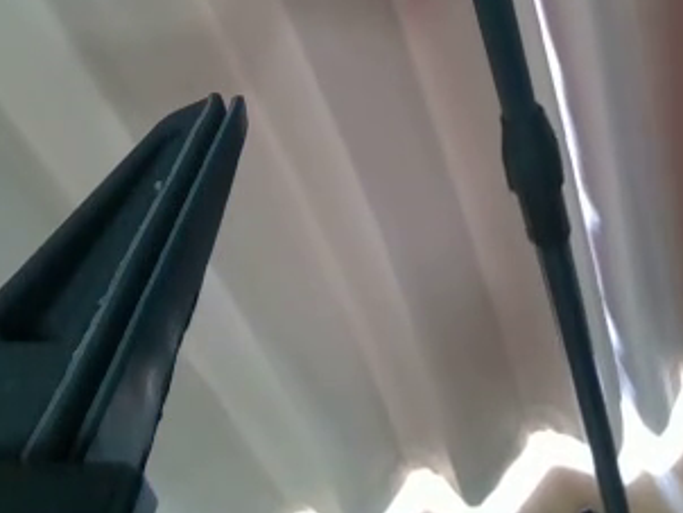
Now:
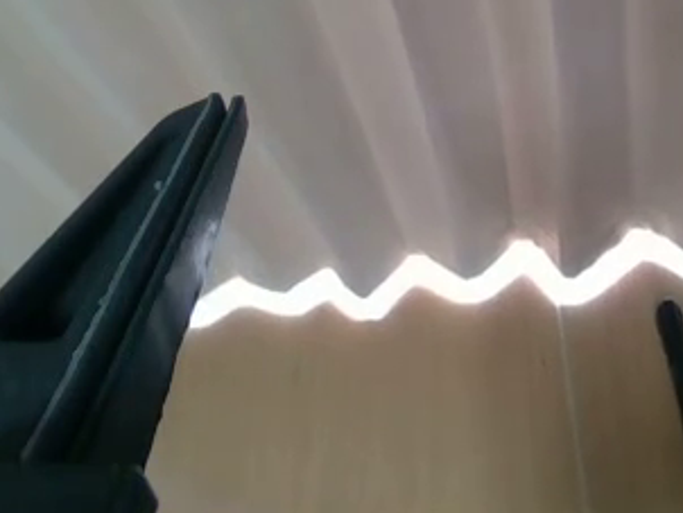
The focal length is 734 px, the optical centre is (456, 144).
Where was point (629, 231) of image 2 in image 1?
[530, 437]
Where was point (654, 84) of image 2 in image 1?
[514, 284]
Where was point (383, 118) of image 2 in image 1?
[227, 375]
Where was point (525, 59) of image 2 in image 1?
[372, 285]
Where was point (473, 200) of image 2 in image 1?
[350, 440]
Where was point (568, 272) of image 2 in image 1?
[471, 500]
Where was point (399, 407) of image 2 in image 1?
out of view
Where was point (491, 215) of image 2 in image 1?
[378, 450]
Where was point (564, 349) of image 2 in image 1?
out of view
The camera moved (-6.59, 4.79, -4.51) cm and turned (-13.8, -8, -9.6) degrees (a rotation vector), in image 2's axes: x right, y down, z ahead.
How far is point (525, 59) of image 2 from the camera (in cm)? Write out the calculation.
In image 1: (372, 285)
Lens distortion: small
Without the rotation = (372, 285) rotated by (13.8, 8, 9.6) degrees = (468, 100)
Disparity in x = 468 - 525 = -57 px
Pixels from centre = 468 - 456 = 12 px
Depth = (focal length × move right - pixels from centre × move ahead) / disparity = (734 × (-6.59) - 12 × (-4.51)) / (-57) = (-4837.06 - (-54.12)) / (-57) = -4782.94 / (-57) = 83.9 cm
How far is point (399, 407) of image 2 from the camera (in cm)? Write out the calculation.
In image 1: out of view, so can't triangulate
Estimated depth ≈ 112.9 cm
